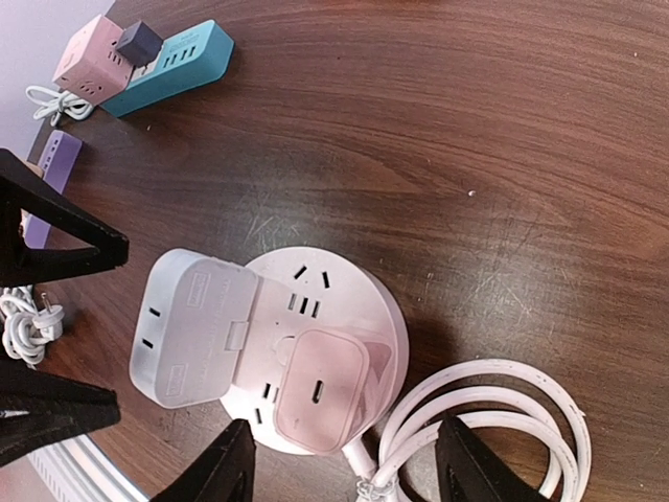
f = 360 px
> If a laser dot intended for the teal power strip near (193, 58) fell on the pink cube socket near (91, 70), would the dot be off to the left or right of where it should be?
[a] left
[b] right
a
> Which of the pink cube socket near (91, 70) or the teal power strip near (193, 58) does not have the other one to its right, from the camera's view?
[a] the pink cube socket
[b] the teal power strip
b
